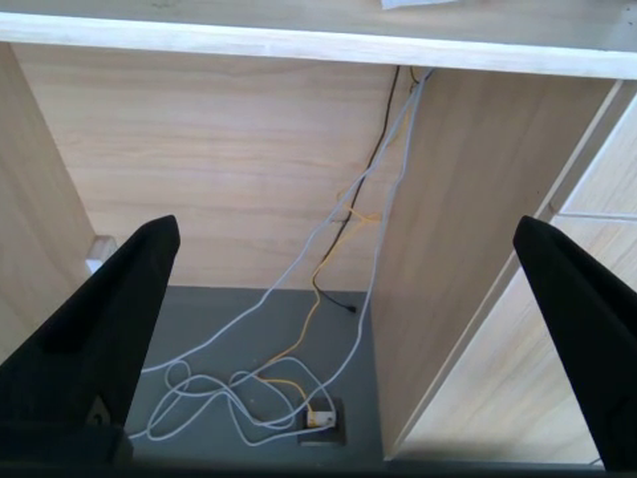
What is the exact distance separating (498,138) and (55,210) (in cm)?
88.3

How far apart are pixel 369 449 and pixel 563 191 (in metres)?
0.852

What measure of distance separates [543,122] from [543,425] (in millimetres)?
556

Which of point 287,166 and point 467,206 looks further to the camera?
point 287,166

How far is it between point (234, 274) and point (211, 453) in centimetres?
45.6

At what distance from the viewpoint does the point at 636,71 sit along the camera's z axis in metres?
0.276

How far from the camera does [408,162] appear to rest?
0.905m

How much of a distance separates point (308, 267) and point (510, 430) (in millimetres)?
631

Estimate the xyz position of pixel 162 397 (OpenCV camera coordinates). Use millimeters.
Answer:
(-378, 389, 1088)

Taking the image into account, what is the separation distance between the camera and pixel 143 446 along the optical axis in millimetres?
1033

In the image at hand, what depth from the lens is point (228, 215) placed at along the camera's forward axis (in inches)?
42.80

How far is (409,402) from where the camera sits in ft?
2.685

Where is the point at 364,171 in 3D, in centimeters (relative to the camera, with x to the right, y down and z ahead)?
(10.2, -14.4, 97.5)

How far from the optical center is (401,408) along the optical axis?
0.874 metres

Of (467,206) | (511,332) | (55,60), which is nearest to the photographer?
(511,332)

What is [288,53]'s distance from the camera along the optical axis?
0.893 ft

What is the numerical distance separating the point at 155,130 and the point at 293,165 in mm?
291

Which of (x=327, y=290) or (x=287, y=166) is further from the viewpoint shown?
(x=327, y=290)

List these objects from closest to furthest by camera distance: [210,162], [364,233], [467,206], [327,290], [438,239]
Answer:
[467,206] < [438,239] < [210,162] < [364,233] < [327,290]

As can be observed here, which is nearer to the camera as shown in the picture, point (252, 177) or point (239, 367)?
point (252, 177)

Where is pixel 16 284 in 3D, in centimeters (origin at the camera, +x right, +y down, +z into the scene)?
(-56.2, 8.6, 83.6)

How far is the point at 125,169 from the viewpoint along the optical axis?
99.3 centimetres

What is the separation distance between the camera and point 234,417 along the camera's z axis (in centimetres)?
106.5
